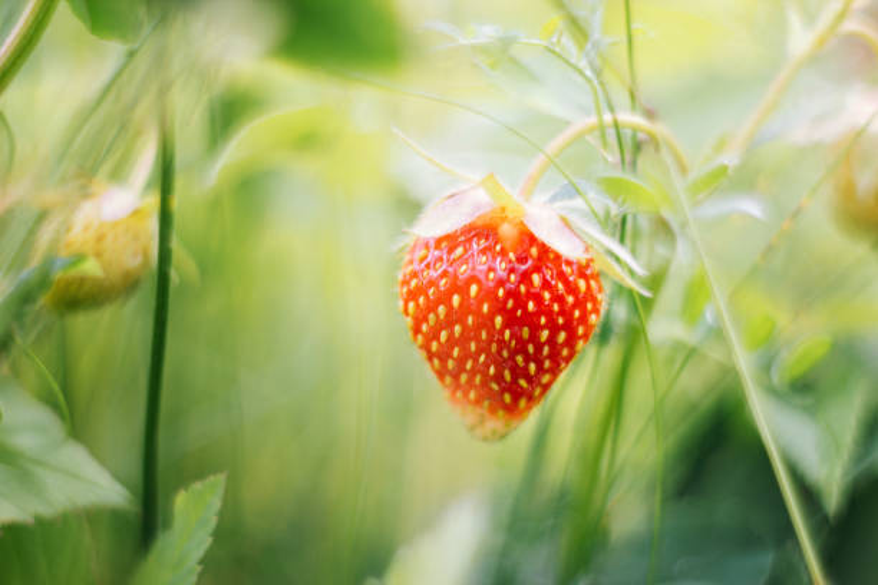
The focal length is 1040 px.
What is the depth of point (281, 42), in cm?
14.0
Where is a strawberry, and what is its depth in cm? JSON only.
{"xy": [497, 306], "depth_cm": 10.1}
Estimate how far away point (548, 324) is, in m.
0.102
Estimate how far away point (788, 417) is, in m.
0.129
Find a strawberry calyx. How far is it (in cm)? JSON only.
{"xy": [538, 220], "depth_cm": 10.2}
